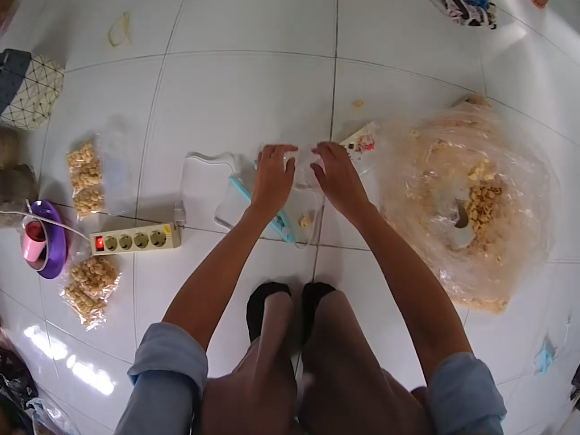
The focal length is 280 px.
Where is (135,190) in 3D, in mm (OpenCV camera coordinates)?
(-341, -58, 534)

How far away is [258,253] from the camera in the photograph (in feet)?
1.752

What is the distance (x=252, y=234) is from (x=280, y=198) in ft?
0.251

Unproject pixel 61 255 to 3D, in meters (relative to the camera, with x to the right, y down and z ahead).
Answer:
(-0.592, 0.106, 0.523)

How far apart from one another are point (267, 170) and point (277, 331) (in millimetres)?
237

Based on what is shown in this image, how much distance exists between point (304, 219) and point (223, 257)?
9.09 inches

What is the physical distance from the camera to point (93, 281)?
500 millimetres

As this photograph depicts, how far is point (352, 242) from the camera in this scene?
532 mm

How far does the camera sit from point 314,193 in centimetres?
52.8

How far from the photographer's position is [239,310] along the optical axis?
20.58 inches

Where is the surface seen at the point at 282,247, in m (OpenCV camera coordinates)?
(-0.015, 0.059, 0.532)

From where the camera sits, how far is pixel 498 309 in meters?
0.510

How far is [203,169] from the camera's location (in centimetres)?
52.8

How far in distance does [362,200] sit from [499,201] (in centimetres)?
37.2

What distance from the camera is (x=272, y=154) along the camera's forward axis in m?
0.440

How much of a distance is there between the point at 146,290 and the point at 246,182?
13.43 inches

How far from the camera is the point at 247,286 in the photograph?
533 mm

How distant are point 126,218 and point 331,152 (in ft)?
1.511
